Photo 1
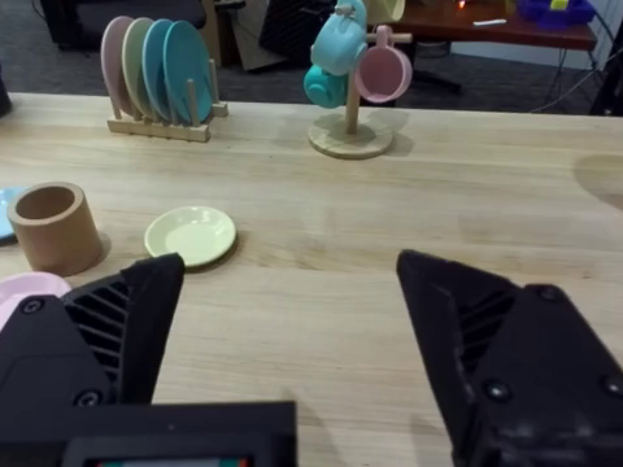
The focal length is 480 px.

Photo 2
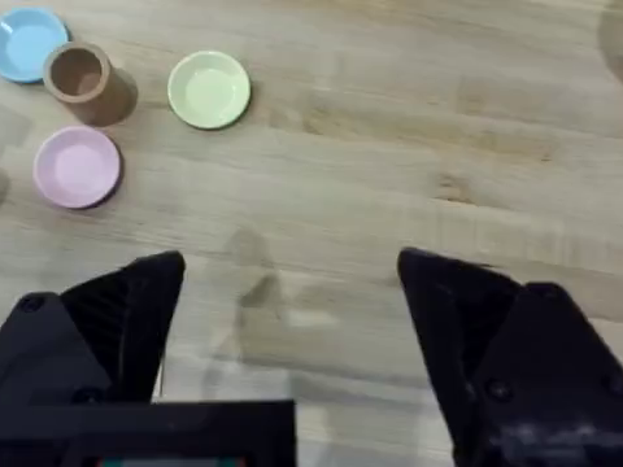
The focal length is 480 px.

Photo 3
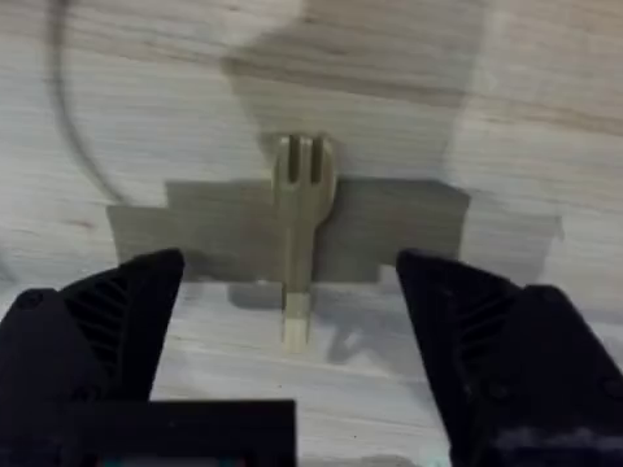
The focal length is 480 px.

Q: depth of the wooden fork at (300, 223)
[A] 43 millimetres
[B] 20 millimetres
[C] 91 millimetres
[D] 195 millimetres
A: [D]
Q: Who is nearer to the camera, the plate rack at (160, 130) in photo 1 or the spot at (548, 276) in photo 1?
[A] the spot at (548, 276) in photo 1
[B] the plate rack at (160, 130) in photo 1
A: [A]
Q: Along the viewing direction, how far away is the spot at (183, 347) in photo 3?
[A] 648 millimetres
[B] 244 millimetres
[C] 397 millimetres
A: [B]
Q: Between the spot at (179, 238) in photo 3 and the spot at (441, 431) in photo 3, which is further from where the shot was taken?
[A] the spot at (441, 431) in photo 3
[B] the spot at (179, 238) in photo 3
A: [A]
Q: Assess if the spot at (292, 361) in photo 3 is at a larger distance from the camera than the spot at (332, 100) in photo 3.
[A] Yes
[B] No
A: [A]
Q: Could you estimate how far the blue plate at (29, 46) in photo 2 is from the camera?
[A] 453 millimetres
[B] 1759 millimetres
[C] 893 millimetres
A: [A]
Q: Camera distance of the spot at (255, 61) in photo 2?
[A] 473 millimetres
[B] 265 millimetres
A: [A]
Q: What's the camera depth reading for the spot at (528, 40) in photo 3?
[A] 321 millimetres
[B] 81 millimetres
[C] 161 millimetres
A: [C]
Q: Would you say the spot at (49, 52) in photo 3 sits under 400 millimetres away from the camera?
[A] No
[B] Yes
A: [B]
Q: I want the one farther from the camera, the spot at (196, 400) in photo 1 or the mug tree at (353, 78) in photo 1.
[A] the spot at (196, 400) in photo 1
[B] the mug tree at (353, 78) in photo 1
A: [B]
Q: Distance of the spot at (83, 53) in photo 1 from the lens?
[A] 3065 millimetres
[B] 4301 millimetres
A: [A]
